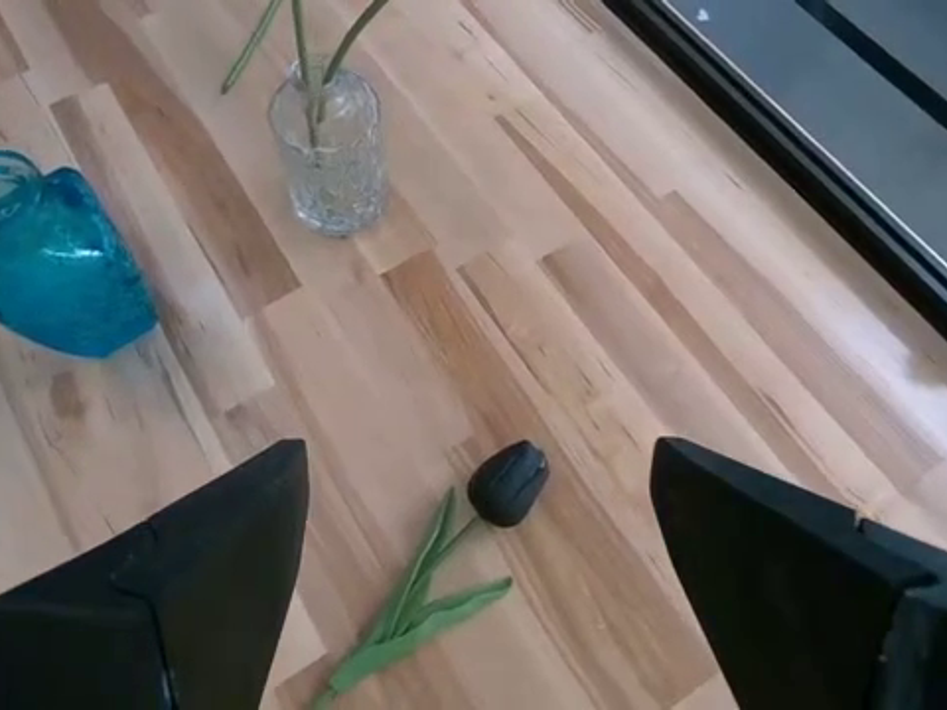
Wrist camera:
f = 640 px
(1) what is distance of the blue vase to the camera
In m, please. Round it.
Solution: ~0.30m.
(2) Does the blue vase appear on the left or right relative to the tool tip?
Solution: Left.
